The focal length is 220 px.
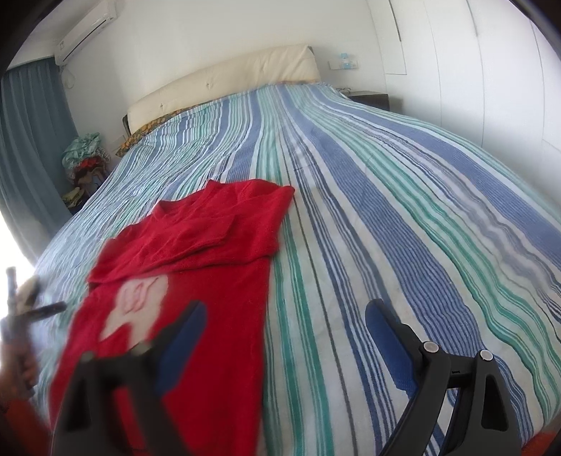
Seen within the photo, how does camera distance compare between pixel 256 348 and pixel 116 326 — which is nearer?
pixel 256 348

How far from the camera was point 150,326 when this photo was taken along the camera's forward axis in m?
0.189

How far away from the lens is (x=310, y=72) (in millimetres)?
1318

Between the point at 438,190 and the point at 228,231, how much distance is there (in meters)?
0.297

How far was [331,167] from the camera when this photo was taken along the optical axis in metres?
0.374

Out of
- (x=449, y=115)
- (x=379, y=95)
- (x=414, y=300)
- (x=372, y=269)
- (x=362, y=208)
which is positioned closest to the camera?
(x=414, y=300)

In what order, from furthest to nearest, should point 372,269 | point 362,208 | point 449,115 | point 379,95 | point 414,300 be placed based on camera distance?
point 379,95
point 449,115
point 362,208
point 372,269
point 414,300

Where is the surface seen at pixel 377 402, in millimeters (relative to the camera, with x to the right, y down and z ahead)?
(66, 116, 101)

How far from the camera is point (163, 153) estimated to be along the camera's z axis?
3.756ft

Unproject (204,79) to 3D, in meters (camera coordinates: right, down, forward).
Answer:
(-0.560, -1.112, 1.285)

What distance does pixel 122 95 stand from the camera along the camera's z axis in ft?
4.431

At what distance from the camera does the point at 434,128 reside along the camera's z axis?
35.9cm

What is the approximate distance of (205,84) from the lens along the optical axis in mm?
1297

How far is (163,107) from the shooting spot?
1.348 metres

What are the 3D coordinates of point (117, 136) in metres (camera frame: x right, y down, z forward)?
(-1.605, -0.926, 1.572)

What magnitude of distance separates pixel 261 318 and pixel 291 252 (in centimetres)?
8.6

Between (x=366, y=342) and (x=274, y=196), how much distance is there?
0.773 feet

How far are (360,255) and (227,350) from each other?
0.155 metres

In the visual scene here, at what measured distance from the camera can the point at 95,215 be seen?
654 millimetres

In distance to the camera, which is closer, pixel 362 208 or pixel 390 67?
pixel 362 208

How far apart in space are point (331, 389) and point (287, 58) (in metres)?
1.779

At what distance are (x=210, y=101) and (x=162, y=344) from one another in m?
1.662
